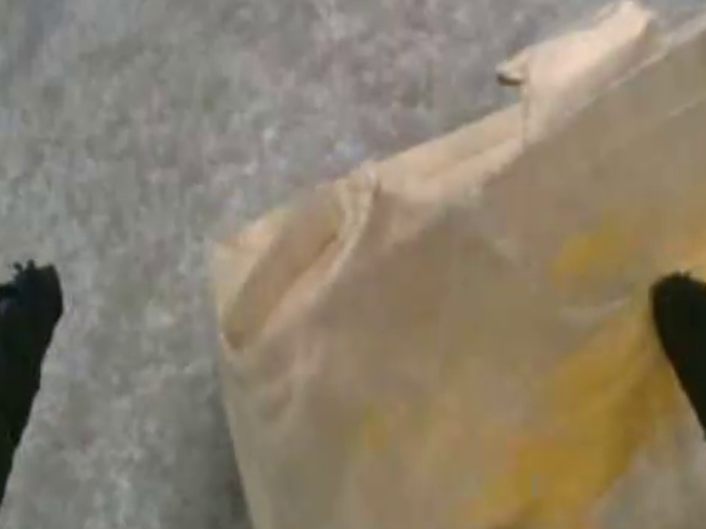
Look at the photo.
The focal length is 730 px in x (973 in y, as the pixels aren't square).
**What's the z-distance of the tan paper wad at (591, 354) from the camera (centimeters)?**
The camera is 12.6 centimeters from the tan paper wad at (591, 354).

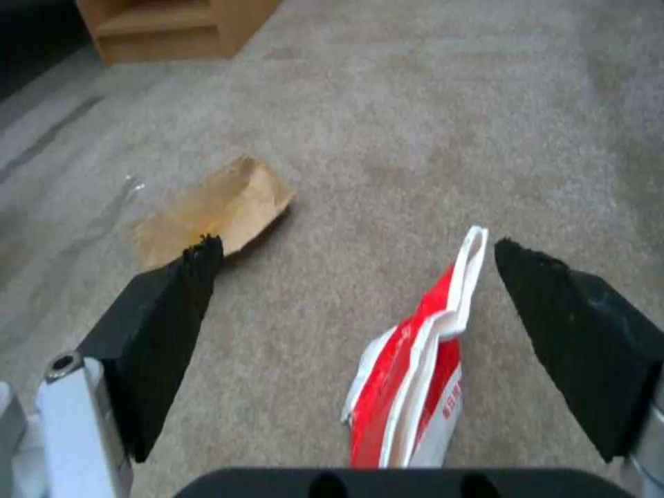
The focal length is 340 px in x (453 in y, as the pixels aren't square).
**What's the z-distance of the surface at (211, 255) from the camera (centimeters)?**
The camera is 11.4 centimeters from the surface at (211, 255).

